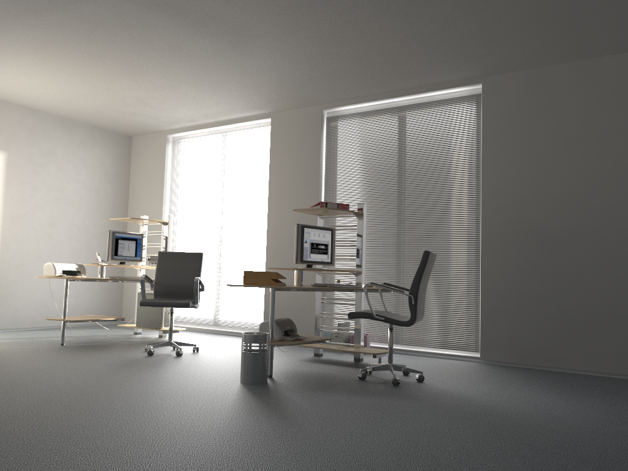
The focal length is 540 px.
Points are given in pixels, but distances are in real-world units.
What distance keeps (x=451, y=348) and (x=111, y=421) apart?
3.85 meters

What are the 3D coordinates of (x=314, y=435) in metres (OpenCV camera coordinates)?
(0.00, 1.03, 2.79)

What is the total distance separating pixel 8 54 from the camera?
5.58 m

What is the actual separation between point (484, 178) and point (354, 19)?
218cm

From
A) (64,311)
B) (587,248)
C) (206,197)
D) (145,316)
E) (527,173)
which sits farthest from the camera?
(206,197)

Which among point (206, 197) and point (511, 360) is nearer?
point (511, 360)

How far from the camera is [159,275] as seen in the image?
5813mm

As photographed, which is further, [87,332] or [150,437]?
[87,332]

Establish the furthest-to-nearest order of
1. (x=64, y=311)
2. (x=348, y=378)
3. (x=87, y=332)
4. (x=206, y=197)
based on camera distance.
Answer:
(x=206, y=197) > (x=87, y=332) > (x=64, y=311) > (x=348, y=378)

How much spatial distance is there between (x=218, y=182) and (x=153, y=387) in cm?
453

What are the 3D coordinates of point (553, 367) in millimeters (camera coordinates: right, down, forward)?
(2277, 1257, 5172)

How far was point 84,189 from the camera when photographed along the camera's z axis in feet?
26.4

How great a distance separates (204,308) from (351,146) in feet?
10.6

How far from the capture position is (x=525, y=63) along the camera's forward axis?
539cm

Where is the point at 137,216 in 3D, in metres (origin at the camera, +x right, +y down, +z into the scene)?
(-2.78, -0.30, 8.56)

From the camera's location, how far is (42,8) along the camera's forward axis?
456 centimetres

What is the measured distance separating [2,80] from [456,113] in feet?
17.1

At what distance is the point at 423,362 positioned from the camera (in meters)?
5.41

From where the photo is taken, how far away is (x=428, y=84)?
6040 mm

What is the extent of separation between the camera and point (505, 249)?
5.52m

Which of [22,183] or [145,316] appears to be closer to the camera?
[145,316]

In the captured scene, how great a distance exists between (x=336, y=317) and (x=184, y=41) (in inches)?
121

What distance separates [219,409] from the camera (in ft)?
10.7
